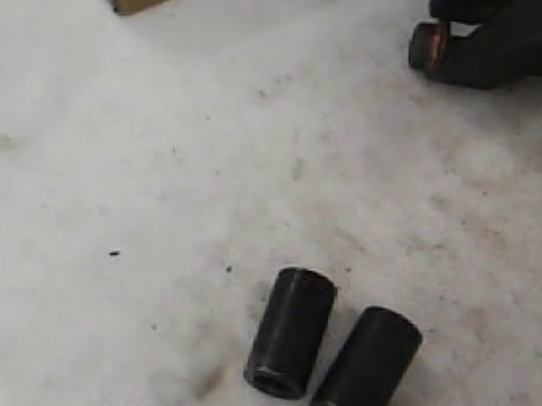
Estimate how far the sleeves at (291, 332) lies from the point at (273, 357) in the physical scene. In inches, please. 0.4
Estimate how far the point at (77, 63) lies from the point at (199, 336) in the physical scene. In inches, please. 4.2
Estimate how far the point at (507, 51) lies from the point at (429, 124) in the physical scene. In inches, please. 1.6
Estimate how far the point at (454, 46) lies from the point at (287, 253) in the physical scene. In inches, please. 3.4
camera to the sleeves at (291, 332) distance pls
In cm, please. 27.0
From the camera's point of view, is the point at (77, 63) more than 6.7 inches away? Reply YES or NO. YES.
